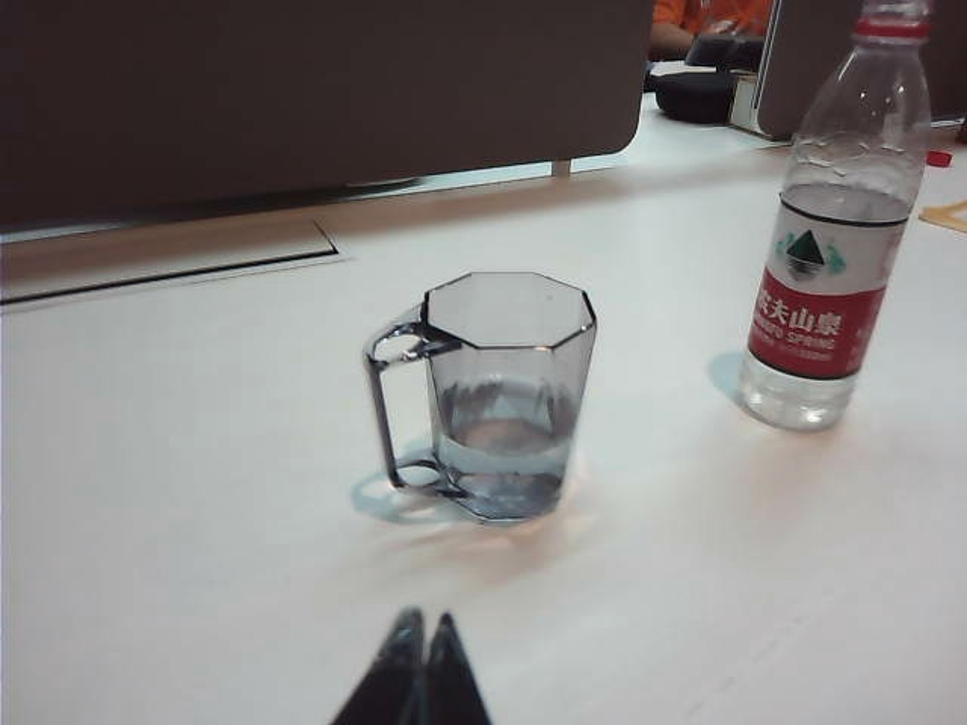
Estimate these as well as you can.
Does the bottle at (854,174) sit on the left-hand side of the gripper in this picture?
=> No
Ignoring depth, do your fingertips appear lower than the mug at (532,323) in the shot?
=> Yes
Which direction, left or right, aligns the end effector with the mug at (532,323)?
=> Right
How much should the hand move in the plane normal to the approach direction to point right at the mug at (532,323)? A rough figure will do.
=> Right 3 cm; down 7 cm
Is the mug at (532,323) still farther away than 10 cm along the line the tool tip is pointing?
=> Yes
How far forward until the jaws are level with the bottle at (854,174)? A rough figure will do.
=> 27 cm
